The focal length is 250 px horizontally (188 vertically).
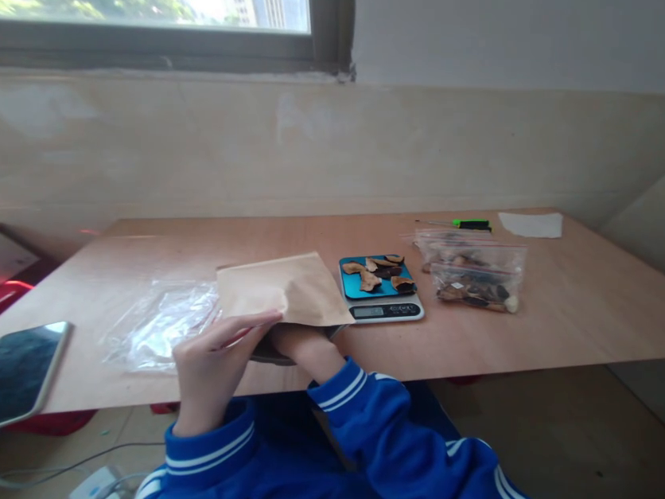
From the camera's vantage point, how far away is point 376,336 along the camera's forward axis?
1.297 ft

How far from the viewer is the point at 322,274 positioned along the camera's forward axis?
407mm

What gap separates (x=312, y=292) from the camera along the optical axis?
34.7 centimetres

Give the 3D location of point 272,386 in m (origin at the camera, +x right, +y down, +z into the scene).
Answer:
(-0.077, 0.240, 0.346)

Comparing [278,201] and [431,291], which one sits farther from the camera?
[278,201]

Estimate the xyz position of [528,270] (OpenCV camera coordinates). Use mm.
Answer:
(400, 56, 487)

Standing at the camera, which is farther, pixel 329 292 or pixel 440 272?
pixel 440 272

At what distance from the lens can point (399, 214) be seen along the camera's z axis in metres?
0.697

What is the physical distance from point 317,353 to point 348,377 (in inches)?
1.74

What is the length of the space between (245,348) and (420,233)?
0.442 m

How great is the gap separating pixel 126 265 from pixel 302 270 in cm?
39.8

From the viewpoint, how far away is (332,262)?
1.772 ft

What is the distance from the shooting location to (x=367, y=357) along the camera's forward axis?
1.212ft

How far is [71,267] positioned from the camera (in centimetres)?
55.2

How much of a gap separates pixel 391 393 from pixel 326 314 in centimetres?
12.8

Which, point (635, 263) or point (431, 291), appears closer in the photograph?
point (431, 291)

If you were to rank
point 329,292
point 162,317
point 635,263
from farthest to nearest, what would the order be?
1. point 635,263
2. point 162,317
3. point 329,292

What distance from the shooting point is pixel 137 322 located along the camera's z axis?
424 millimetres

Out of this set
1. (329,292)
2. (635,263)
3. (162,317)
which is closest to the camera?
(329,292)

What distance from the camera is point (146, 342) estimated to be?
39.7 cm

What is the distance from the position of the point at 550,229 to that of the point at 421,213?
329 millimetres

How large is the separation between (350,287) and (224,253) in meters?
0.314

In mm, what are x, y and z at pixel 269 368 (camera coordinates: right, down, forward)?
(-86, 220, 366)
